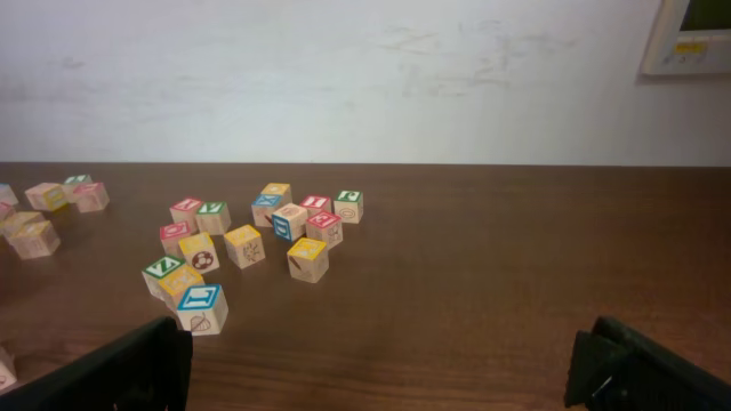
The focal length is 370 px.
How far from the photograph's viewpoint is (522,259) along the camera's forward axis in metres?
0.392

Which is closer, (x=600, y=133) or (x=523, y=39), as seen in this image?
(x=523, y=39)

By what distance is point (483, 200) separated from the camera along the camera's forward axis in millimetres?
508

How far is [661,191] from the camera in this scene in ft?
1.684

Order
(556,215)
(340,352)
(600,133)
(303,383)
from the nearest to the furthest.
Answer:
(303,383) < (340,352) < (556,215) < (600,133)

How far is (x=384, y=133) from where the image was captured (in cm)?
60.6

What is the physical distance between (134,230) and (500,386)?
0.453 metres

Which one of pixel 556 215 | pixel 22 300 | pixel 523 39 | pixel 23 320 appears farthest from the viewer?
pixel 523 39

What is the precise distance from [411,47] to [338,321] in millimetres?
404

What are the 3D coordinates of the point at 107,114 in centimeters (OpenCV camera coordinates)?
(-44.3, -15.7, 63.9)

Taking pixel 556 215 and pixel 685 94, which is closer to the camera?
pixel 556 215

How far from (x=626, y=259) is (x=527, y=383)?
8.28 inches

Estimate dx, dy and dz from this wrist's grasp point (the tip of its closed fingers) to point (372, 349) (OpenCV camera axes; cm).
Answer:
(0.9, 8.2, 20.3)

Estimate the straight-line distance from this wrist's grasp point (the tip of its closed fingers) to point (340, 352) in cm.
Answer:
22.0

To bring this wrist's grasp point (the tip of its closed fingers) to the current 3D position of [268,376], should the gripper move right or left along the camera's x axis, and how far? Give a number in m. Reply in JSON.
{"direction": "left", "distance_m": 0.071}

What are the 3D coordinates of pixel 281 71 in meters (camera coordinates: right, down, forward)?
(-0.125, -0.207, 0.573)

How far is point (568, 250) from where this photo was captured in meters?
0.403

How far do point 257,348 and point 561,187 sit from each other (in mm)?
459

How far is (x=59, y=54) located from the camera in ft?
1.950

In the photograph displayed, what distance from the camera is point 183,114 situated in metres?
0.625

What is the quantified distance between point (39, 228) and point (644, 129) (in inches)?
32.64

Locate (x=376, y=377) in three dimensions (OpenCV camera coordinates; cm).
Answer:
(1.1, 12.9, 27.6)

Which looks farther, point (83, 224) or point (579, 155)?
point (579, 155)

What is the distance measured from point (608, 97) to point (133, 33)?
0.727m

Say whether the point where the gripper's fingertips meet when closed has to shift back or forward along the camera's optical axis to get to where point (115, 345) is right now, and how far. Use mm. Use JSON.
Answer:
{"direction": "back", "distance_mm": 23}

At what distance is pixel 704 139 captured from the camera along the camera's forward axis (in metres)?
0.561

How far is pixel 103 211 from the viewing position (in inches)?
20.35
